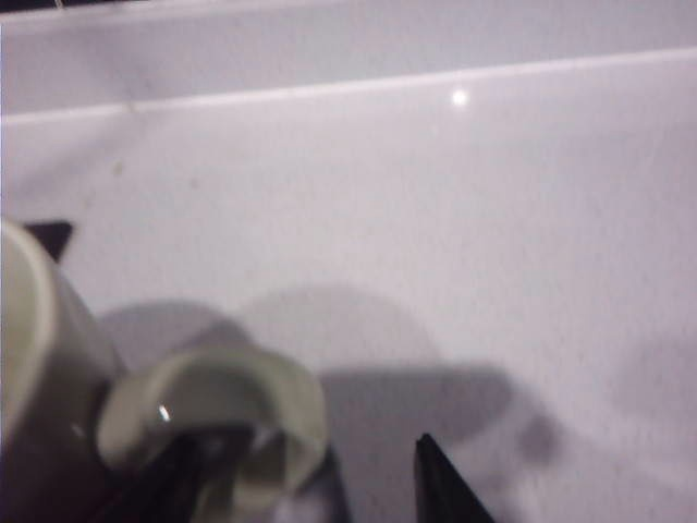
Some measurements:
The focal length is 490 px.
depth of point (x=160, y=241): 23 centimeters
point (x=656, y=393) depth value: 16 centimeters
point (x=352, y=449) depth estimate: 15 centimeters
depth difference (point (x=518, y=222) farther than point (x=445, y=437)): 7 centimeters
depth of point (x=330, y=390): 17 centimeters
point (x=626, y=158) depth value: 25 centimeters
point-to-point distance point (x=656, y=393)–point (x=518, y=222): 9 centimeters
